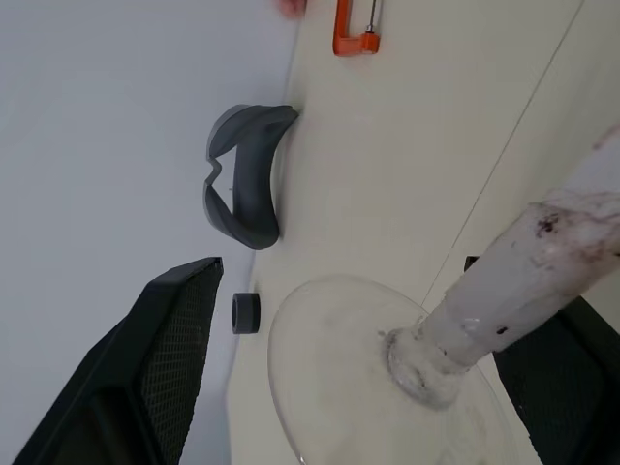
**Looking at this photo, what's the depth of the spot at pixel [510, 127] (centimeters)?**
17

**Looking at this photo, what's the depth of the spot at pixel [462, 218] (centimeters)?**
20

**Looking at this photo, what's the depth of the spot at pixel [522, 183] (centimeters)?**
16

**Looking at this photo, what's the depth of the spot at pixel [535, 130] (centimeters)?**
16

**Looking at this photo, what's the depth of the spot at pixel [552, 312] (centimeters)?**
7

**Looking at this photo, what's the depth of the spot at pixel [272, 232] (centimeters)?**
50

